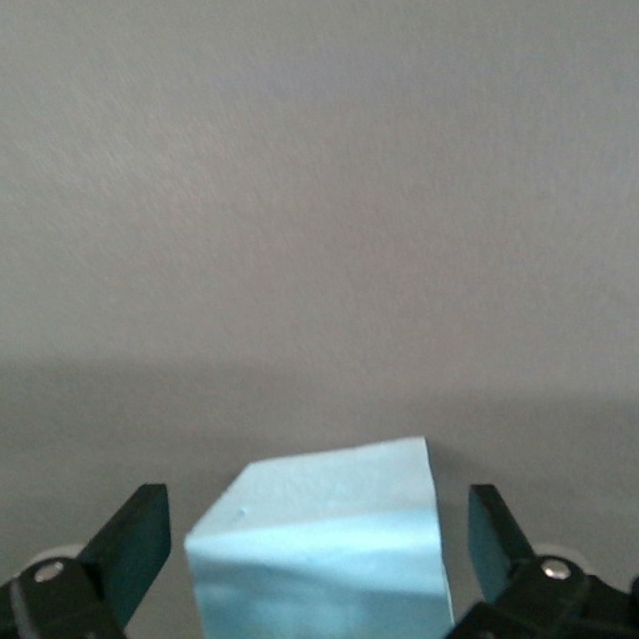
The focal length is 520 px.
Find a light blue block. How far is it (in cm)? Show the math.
Pixel: (317, 546)
Edge pixels: (191, 570), (440, 535)
Apparent span = sqrt((440 - 191)^2 + (570 - 535)^2) = 251 px
Real span ≈ 6.0 cm
Distance from the camera = focal length * real span / apparent span = 520 * 6.0 / 251 = 12.4 cm
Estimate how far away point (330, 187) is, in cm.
17.3
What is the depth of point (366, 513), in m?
0.12
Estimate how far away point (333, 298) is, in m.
0.17
